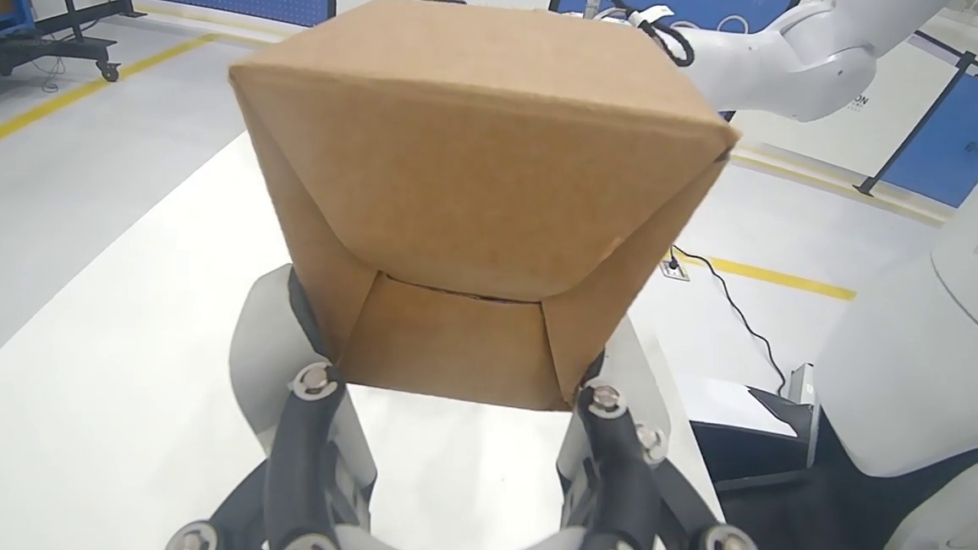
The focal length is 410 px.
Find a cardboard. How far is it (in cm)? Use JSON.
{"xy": [481, 183], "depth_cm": 6.9}
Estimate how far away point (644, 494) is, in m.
0.073
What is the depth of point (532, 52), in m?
0.075
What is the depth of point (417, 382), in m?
0.109
